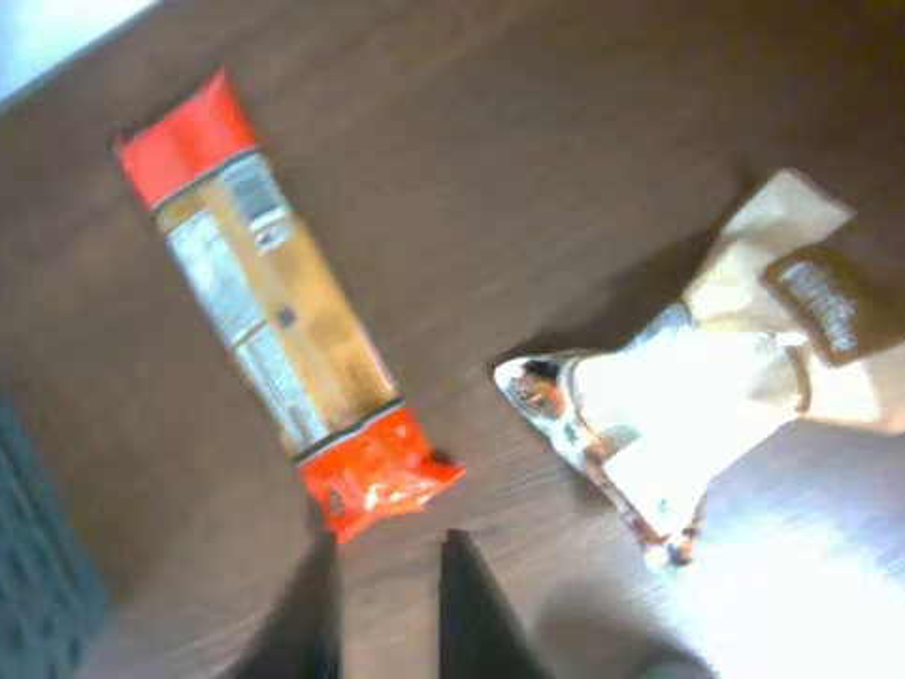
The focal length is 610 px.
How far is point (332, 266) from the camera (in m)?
0.400
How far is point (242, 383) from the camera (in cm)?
40.4
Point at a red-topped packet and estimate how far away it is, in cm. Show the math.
Position in the image: (230, 227)
Edge pixels: (165, 115), (404, 512)
Apparent size = sqrt((404 - 165)^2 + (512 - 115)^2) = 463 px
Real size ≈ 28.9 cm
Depth = focal length * real size / apparent size = 610 * 28.9 / 463 = 38.1 cm
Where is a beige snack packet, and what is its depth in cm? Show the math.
Position in the image: (792, 340)
Edge pixels: (592, 480), (879, 281)
Apparent size = sqrt((879 - 592)^2 + (480 - 281)^2) = 349 px
Real size ≈ 18.4 cm
Depth = focal length * real size / apparent size = 610 * 18.4 / 349 = 32.2 cm
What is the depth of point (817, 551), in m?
0.364
